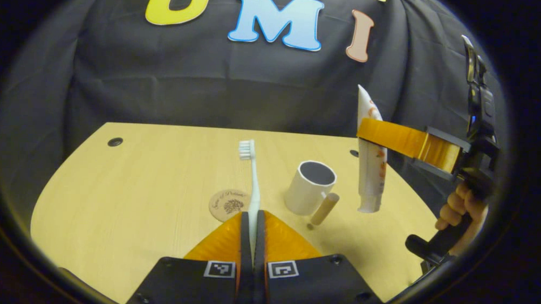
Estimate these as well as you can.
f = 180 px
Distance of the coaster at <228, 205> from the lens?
About 34.7 cm from the camera.
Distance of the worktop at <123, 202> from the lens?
About 25.5 cm from the camera.
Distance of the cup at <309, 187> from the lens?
About 31.8 cm from the camera.
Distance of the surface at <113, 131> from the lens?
About 45.3 cm from the camera.
